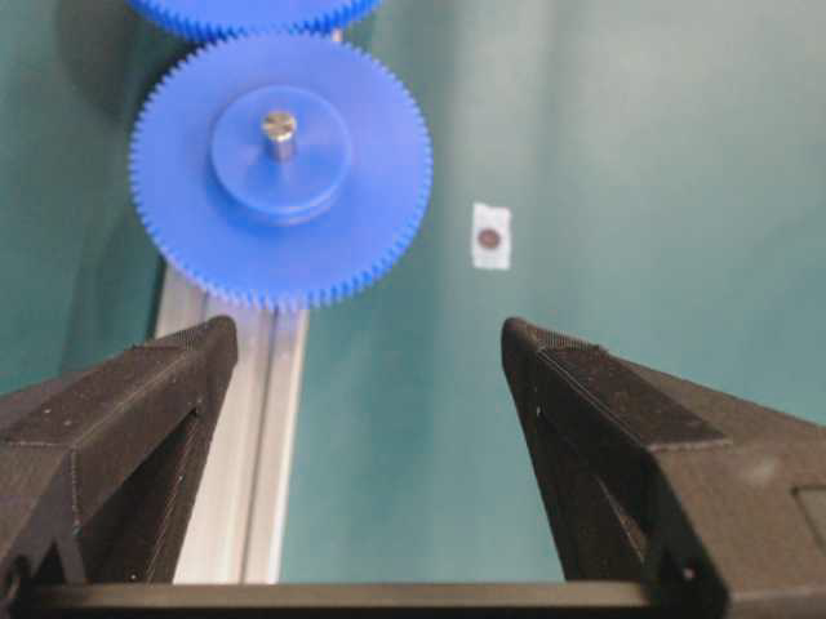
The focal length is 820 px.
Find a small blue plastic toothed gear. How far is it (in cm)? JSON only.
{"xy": [274, 232], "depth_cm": 32.7}
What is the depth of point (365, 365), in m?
0.367
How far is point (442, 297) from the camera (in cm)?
38.1
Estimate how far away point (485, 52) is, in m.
0.427
